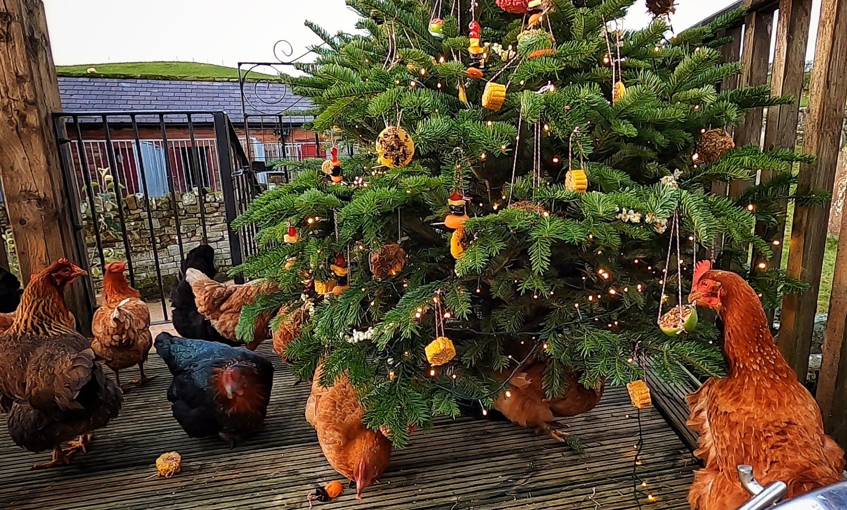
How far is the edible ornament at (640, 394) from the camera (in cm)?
116.3
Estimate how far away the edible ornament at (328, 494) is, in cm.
140.8
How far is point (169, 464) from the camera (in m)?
1.546
